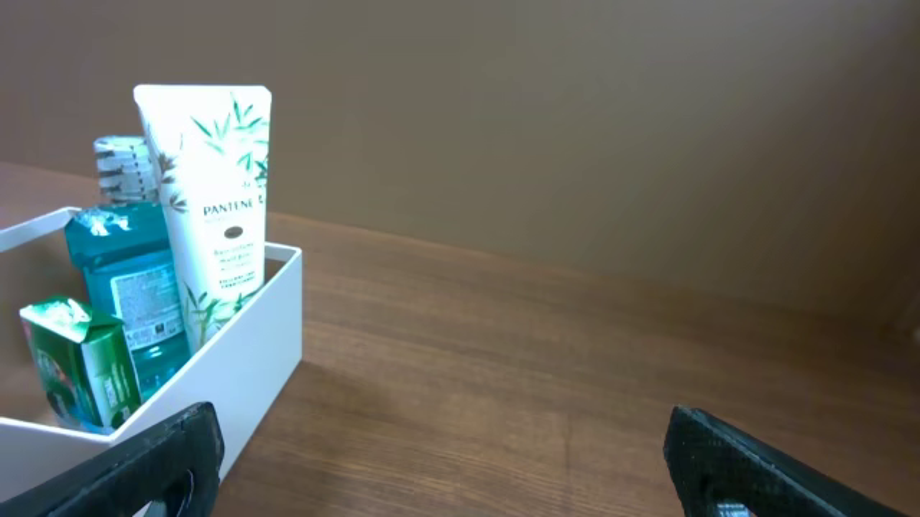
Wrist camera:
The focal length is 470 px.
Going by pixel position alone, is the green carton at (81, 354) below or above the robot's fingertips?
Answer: above
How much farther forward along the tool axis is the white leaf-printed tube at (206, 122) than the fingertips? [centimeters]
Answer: roughly 19.8 cm
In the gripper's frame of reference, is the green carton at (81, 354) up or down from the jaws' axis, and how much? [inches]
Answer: 2.9 in down
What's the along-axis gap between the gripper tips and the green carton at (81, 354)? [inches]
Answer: roughly 4.9 in
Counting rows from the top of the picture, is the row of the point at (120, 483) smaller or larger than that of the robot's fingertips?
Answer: larger
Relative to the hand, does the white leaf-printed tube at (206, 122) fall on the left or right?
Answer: left
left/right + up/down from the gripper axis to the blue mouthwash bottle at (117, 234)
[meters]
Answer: 0.202 m left, 0.031 m down
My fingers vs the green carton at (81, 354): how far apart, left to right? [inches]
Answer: 7.7 in left
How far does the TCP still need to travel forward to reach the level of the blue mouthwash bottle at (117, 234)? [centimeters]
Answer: roughly 18.2 cm
